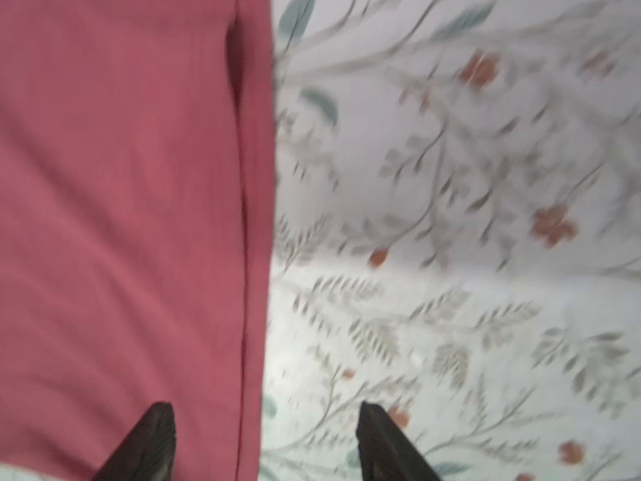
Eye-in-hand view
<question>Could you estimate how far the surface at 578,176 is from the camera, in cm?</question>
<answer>Roughly 17.5 centimeters.</answer>
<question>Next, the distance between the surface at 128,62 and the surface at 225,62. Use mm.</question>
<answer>Roughly 54 millimeters.</answer>
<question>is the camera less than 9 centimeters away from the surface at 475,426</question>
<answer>Nope.</answer>
